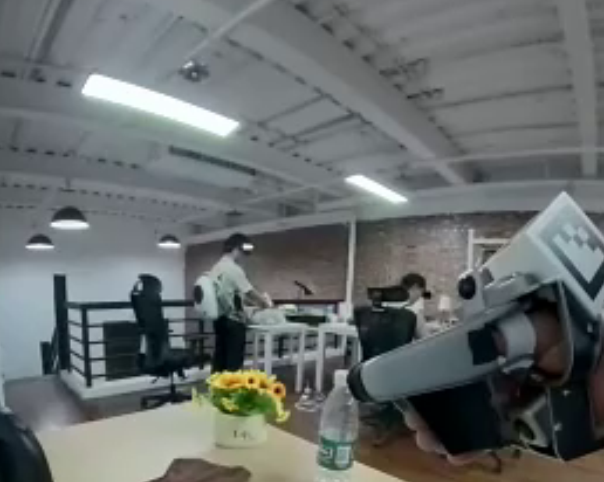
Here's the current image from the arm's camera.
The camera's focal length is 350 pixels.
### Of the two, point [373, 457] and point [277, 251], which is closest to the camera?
point [373, 457]

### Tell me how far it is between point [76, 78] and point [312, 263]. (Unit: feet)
about 13.1 feet

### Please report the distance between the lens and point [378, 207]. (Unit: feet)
about 18.1 feet

